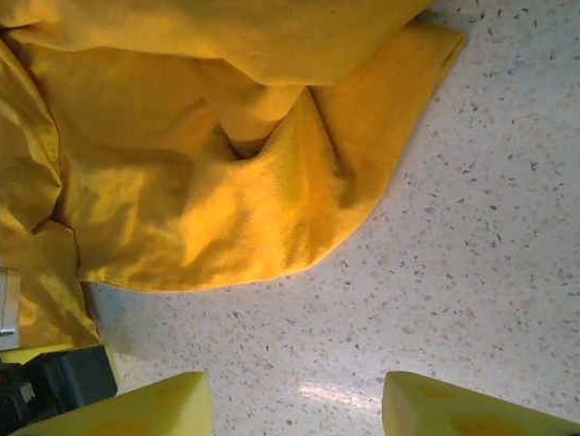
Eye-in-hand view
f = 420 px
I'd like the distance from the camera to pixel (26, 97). ~0.327 m
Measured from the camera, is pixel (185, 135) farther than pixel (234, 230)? yes
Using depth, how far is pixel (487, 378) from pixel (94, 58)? ~0.318 m
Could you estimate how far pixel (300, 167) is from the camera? ~0.210 m
